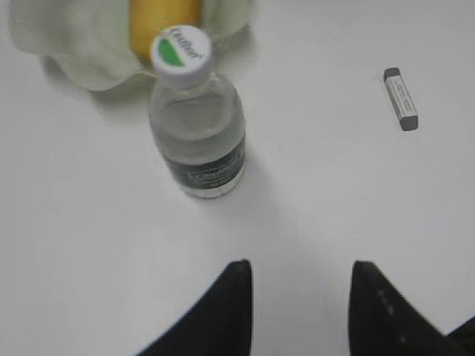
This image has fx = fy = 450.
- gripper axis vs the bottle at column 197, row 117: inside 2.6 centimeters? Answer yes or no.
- No
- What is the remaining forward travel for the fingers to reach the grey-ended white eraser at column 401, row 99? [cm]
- 31.4 centimeters
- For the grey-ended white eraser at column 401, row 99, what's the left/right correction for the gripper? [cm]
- 9.8 centimeters right
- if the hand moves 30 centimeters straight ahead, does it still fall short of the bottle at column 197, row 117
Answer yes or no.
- No
